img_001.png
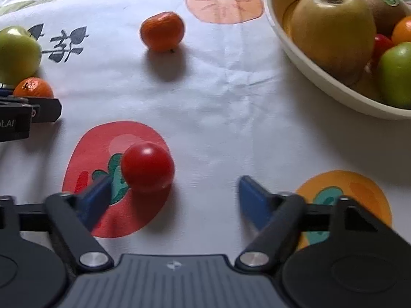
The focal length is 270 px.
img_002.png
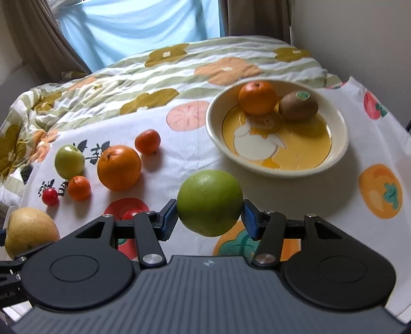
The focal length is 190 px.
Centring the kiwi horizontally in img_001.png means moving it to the left.
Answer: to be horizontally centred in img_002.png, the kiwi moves left.
